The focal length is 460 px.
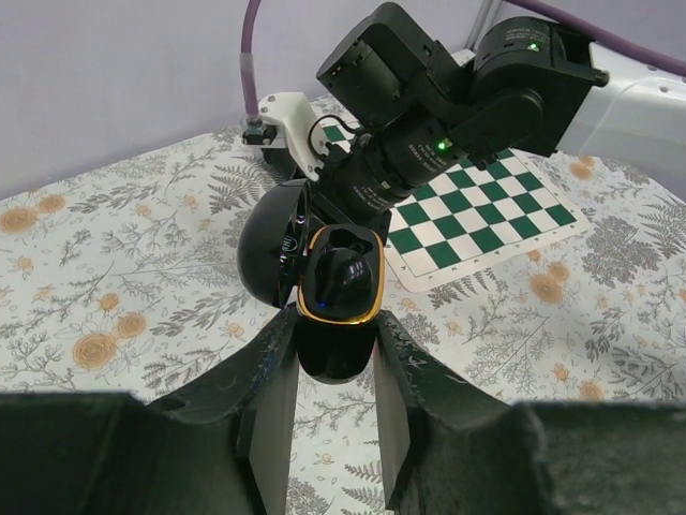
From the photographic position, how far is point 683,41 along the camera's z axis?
70.7 cm

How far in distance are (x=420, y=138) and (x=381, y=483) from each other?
0.309m

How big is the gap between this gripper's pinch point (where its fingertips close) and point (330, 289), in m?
0.037

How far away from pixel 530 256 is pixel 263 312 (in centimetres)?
37.0

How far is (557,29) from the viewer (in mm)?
294

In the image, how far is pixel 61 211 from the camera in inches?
21.49

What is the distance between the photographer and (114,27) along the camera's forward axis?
497mm

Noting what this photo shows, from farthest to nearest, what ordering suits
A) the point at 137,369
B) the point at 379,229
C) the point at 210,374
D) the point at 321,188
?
the point at 137,369 → the point at 379,229 → the point at 321,188 → the point at 210,374

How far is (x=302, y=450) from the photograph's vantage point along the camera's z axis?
1.410ft

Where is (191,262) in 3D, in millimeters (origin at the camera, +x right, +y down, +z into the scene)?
(-177, 6, 535)

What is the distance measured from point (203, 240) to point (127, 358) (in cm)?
16.4

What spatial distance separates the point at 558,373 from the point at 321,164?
367 millimetres

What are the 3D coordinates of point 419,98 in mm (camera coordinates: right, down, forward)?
(52, -108, 313)

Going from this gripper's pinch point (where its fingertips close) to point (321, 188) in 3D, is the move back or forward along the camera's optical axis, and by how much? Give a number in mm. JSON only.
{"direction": "forward", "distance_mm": 224}

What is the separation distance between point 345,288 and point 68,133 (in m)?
0.566

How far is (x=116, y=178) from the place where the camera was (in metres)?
0.592

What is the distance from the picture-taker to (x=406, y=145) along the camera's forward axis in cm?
33.6

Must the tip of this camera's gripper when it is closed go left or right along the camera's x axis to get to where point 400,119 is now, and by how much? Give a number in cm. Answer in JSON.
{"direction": "right", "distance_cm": 4.4}

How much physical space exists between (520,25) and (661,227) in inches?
22.82

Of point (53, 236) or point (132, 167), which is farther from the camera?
point (132, 167)

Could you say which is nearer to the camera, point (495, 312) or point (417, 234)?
point (495, 312)

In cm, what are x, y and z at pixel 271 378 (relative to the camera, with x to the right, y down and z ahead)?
(-1.4, 2.3, 8.8)

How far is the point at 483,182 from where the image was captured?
2.320ft

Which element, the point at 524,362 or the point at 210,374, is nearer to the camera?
the point at 210,374

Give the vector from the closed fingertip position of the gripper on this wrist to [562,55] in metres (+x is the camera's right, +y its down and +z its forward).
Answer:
(0.138, -0.145, 0.135)

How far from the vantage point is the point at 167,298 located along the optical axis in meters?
0.501

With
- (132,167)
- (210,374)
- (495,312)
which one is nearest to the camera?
(210,374)
